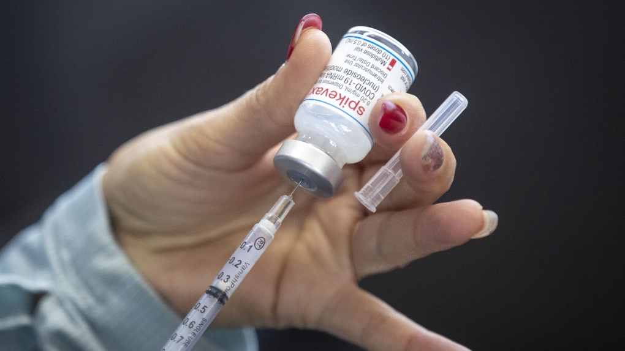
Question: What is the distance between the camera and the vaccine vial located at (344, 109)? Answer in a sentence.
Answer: I'd say 0.195 m.

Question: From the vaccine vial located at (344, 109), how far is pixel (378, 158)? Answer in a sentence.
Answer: It comes to 0.045 m.

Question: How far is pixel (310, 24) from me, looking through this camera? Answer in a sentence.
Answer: It's 0.211 m away.

